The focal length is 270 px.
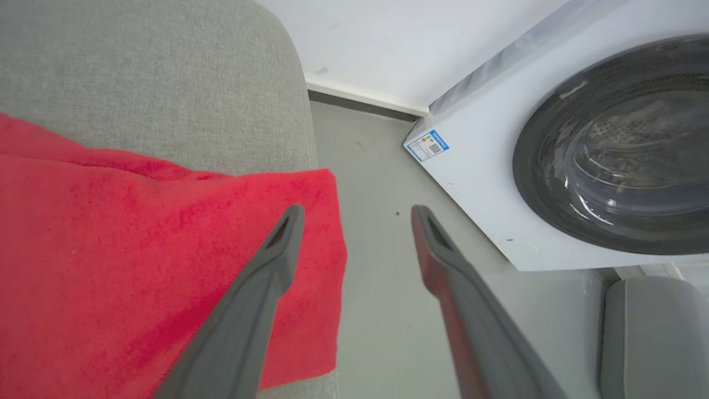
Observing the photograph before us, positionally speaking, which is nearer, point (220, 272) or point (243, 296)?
point (243, 296)

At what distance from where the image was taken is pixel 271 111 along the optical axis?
23.3cm

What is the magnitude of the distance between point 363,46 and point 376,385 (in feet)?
2.188

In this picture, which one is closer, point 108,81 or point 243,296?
point 243,296

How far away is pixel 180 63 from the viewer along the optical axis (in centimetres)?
19.9

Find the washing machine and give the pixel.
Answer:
[482,165]

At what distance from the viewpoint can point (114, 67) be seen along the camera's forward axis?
0.171 meters

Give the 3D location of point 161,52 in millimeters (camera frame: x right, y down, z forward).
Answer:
(-140, -105, 193)

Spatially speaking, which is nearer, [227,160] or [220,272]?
[220,272]

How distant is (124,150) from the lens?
0.534ft

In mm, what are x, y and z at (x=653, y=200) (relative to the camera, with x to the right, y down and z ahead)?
(555, 9, 467)

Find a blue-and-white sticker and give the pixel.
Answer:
(427, 146)

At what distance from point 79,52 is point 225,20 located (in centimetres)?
11.5

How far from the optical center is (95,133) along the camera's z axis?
0.513ft

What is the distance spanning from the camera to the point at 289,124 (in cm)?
24.0

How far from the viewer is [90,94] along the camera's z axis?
0.159 meters

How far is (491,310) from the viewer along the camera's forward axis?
0.065 metres

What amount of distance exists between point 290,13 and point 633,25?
52.1 centimetres

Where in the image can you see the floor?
[377, 288]

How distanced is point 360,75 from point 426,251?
25.45 inches
